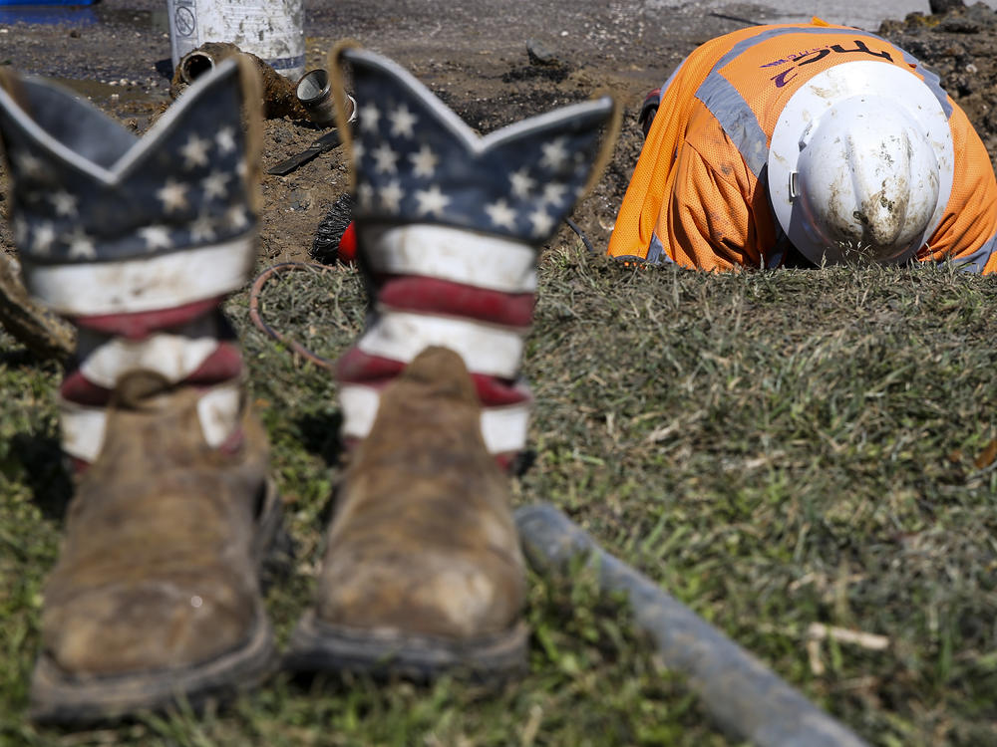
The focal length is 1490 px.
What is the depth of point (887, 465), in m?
0.96
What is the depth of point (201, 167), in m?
0.80
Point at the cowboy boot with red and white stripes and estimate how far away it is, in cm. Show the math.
Pixel: (439, 378)
Edge pixels: (404, 672), (464, 124)
Size in pixels = sqrt((464 - 404)^2 + (672 - 124)^2) = 551 px
Actual size: about 30.4 cm
Distance from the camera = focal length * actual size / size in pixels = 1490 * 30.4 / 551 = 82.2 cm
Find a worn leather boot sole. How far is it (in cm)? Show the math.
Pixel: (165, 684)
Edge pixels: (39, 722), (280, 543)
Size in pixels = sqrt((280 - 39)^2 + (722 - 543)^2) = 300 px
Actual size: about 14.8 cm
Distance from the camera = focal length * actual size / size in pixels = 1490 * 14.8 / 300 = 73.5 cm
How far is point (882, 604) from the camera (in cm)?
85.7
